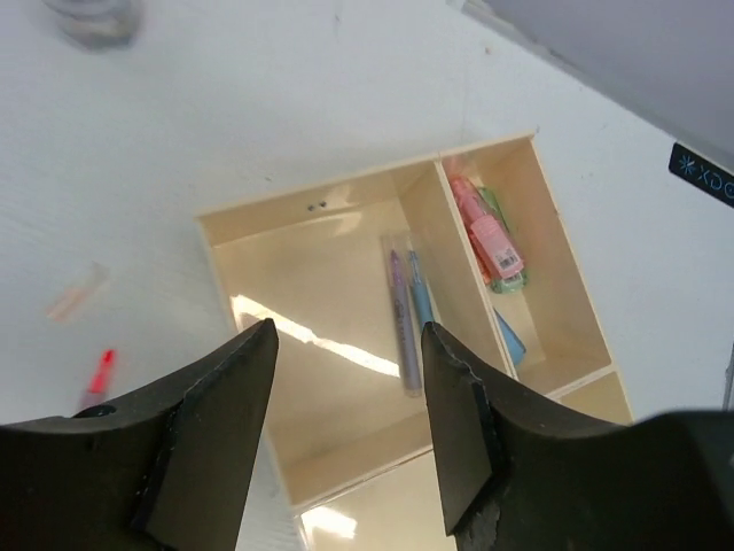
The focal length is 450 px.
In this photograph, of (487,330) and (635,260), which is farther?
(635,260)

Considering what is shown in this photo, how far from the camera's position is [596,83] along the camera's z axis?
43.3cm

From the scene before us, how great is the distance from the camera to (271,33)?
34.2cm

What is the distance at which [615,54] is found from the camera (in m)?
0.421

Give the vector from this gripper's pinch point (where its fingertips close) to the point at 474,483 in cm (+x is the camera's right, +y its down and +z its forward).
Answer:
(2.6, 2.1, -6.7)

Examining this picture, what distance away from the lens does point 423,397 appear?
33.0 cm

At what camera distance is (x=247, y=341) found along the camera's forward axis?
0.121 m

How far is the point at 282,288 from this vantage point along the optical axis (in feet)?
1.035

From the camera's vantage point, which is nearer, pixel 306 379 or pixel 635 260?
pixel 306 379

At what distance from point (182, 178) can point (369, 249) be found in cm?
14.1

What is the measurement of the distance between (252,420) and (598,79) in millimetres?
469

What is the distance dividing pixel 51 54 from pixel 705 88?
1.802 feet

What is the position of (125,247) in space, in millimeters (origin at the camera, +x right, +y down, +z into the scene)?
(-160, -23, 296)

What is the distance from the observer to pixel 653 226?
0.411 meters

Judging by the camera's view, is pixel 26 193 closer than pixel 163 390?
No

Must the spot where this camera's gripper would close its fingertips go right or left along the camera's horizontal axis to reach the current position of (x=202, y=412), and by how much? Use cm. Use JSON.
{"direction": "left", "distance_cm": 2.5}

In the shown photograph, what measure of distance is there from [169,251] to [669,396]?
42.6cm

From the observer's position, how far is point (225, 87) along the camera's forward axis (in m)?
0.327

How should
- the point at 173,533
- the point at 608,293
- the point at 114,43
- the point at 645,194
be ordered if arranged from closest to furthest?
the point at 173,533 → the point at 114,43 → the point at 608,293 → the point at 645,194

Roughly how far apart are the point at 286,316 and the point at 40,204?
0.173m

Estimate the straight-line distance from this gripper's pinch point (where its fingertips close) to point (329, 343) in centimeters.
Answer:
17.3

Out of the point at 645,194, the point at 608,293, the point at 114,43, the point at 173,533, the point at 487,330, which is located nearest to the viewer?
the point at 173,533

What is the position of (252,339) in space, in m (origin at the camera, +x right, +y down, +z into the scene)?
(-0.031, 0.016, 0.123)

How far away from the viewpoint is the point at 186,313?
300 millimetres

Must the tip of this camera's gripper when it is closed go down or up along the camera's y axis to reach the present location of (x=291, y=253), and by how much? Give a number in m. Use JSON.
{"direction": "up", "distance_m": 0.037}

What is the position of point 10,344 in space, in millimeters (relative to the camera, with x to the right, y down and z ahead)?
(-218, 39, 272)

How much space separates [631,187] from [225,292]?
1.224 ft
